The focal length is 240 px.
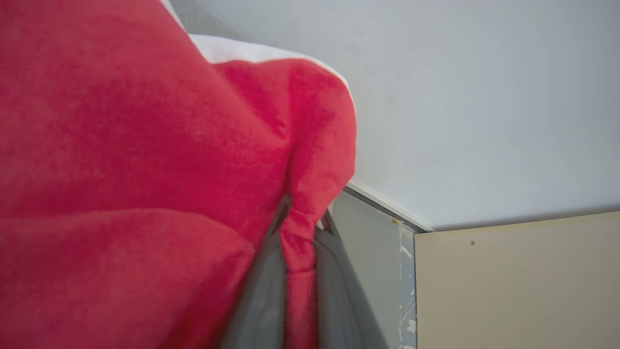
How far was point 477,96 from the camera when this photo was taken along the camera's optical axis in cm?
35.9

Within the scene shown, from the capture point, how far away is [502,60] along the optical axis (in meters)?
0.306

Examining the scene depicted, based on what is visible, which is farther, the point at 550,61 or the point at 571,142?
the point at 571,142

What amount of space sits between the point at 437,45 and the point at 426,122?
0.438 feet

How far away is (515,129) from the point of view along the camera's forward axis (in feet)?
1.282

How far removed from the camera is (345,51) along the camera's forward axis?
33.9 cm

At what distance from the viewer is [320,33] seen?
325mm

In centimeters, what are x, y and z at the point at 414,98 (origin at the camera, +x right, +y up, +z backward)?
(17.3, 15.4, -38.2)

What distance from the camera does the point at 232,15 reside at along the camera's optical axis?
32.3cm

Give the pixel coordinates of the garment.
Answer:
(146, 169)

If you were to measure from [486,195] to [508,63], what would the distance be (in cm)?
31.4

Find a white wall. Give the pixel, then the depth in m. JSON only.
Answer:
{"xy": [484, 97], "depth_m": 0.357}

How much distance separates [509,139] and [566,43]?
170 millimetres

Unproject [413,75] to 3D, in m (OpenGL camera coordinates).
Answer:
(0.158, 0.176, -0.352)

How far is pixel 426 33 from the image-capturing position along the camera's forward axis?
30.1 centimetres

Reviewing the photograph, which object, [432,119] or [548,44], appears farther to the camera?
[432,119]

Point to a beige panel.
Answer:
(518, 286)

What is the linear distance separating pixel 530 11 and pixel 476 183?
13.42 inches

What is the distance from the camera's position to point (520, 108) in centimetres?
35.7
